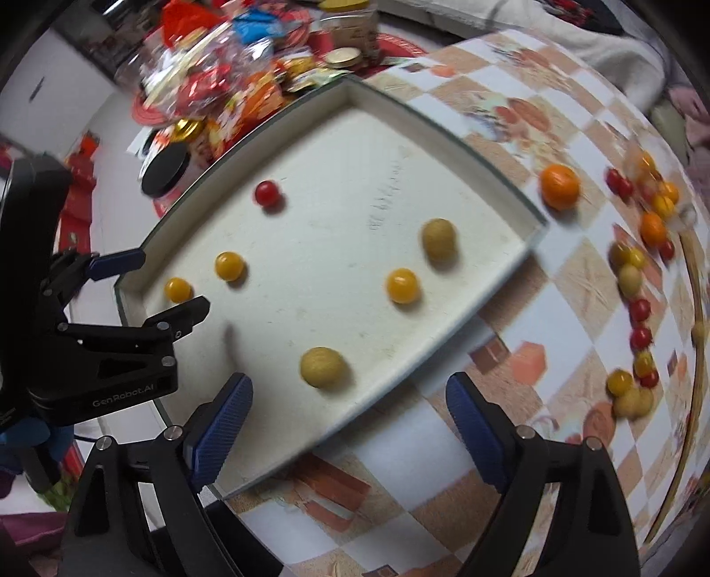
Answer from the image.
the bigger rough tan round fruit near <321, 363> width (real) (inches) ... 1
